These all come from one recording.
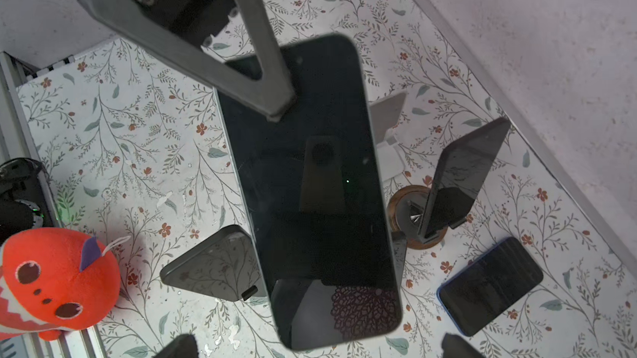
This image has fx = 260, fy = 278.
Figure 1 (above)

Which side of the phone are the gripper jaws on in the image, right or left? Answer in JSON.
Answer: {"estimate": "left"}
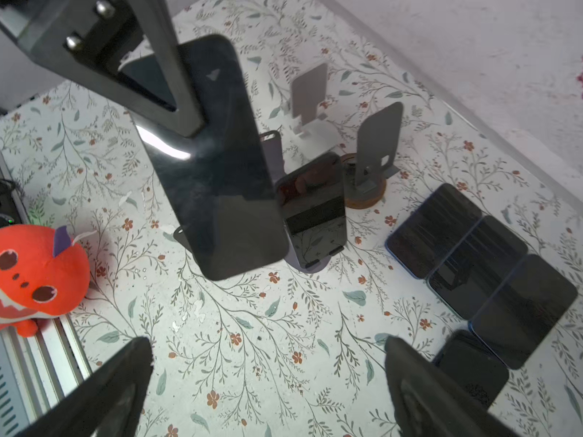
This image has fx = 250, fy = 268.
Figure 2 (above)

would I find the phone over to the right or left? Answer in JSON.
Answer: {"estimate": "right"}
